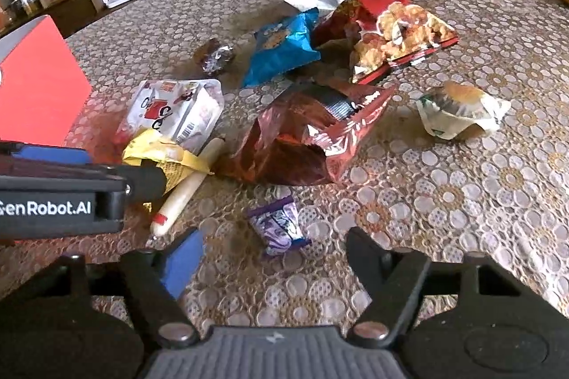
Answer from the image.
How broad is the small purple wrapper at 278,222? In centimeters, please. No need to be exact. Around 2 cm
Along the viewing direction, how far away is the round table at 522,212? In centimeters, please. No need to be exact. Around 16 cm
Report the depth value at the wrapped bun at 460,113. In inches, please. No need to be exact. Around 7 in
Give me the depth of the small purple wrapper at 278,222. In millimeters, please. Around 178 mm
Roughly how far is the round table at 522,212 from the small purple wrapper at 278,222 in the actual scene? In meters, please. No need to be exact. Around 0.15 m
